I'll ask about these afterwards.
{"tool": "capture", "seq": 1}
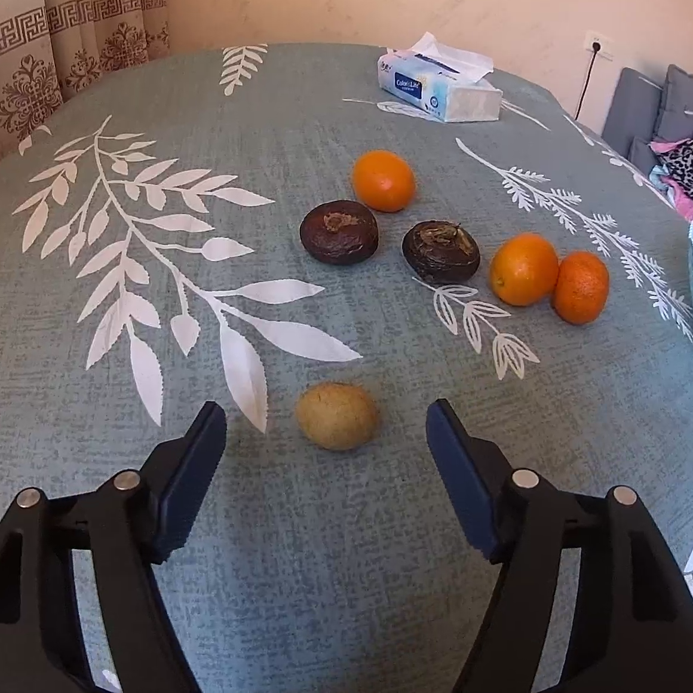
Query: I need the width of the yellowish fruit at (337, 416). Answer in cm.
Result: roughly 3.0 centimeters
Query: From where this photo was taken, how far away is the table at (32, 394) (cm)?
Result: 12.9 centimeters.
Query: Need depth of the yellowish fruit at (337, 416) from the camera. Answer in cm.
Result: That's 12.0 centimeters.
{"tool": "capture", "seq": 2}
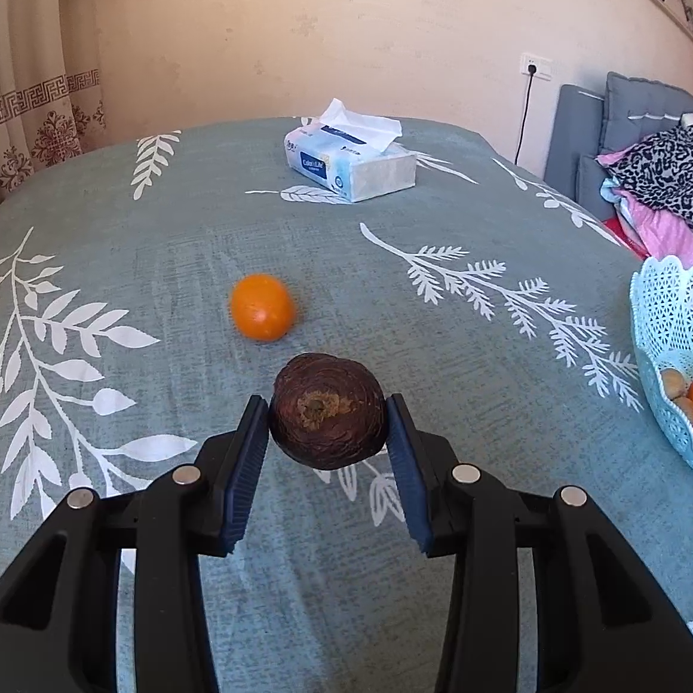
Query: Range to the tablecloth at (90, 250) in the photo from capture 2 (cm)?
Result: Maybe 28.7 centimeters.
